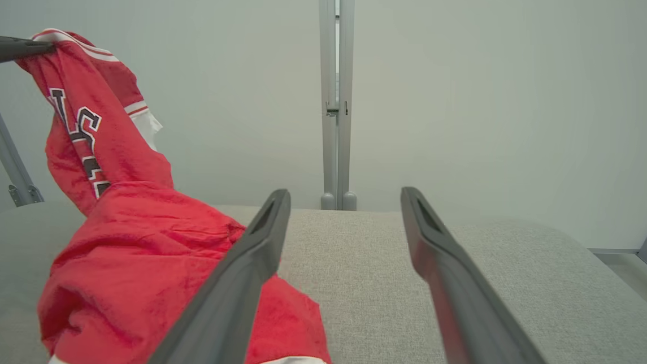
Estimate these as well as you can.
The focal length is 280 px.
**Which one is more distant from the lens: the surface at (487, 298) or the surface at (456, 8)? Answer in a sentence.**
Between the surface at (487, 298) and the surface at (456, 8), the object deeper in the scene is the surface at (456, 8).

**What's the camera's distance to the surface at (123, 139)? Answer in a sentence.**
The distance between the lens and the surface at (123, 139) is 0.296 metres.

**What is the depth value of the surface at (594, 268)? Answer in a sentence.**
The surface at (594, 268) is at a depth of 0.343 metres.

**What's the camera depth reading for the surface at (301, 267)? Answer in a sentence.**
In camera coordinates, the surface at (301, 267) has a depth of 0.338 metres.

**Roughly how far is the surface at (594, 268) from the surface at (456, 8) in the actual scene? Answer in a sentence.**
Measured point to point, the surface at (594, 268) and the surface at (456, 8) are 0.526 metres apart.

**How far is the surface at (337, 136) from where the picture was taken? Answer in a sentence.**
The estimated depth of the surface at (337, 136) from the camera is 0.697 metres.

**Depth to the surface at (403, 17), please. Answer in a sentence.**
From where the picture was taken, the surface at (403, 17) is about 0.570 metres away.

